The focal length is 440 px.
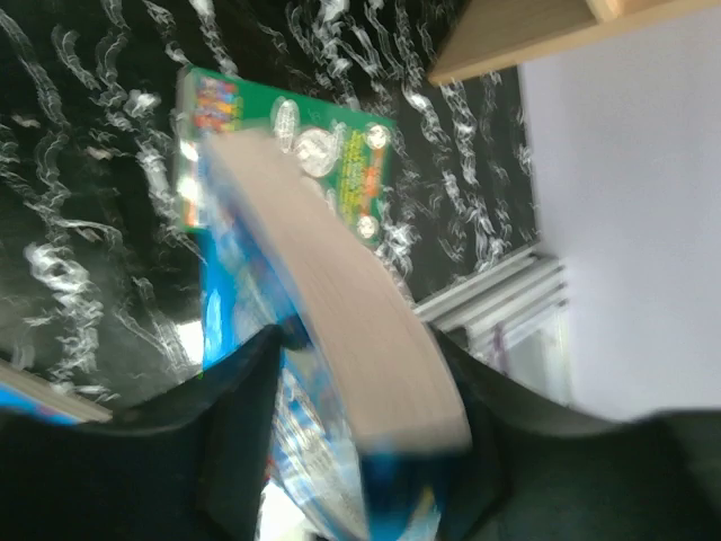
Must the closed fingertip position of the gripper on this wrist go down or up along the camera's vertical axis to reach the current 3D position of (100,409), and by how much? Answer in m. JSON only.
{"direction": "down", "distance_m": 0.097}

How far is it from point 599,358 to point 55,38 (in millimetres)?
772

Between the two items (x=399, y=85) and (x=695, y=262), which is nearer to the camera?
(x=399, y=85)

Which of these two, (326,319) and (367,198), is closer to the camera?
(326,319)

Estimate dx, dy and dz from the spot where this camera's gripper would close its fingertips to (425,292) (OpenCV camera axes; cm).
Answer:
(8.0, 0.3, 40.0)

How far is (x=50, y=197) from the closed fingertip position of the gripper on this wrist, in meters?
0.310

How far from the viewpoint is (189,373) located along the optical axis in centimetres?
41.2

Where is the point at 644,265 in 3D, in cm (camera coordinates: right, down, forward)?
(37.1, -1.2, 57.0)

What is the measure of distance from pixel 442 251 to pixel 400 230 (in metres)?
0.072

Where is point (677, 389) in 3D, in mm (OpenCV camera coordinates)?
(440, 160, 606)

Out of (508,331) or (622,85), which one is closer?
(622,85)

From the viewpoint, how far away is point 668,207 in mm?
514

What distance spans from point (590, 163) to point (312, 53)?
38.1 centimetres

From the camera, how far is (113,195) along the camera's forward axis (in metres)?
0.354

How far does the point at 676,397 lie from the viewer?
613mm

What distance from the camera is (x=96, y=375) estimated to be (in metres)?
0.370

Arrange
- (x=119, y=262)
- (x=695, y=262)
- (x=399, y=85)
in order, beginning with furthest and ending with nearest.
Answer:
(x=695, y=262), (x=399, y=85), (x=119, y=262)

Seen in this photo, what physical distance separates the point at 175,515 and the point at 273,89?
0.376 m

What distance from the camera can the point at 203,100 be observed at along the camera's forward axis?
35.3 centimetres

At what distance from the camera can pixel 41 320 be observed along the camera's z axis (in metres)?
0.343

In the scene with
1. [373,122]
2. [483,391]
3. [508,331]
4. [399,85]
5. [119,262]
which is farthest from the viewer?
[508,331]

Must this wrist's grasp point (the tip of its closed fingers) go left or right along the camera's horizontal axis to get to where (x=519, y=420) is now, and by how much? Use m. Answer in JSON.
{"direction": "right", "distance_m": 0.027}

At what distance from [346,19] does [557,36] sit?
0.654 ft

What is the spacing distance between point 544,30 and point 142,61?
13.37 inches

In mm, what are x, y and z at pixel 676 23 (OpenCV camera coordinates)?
(314, -252, 435)

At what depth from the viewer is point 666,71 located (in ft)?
1.498

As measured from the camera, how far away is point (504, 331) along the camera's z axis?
639 millimetres
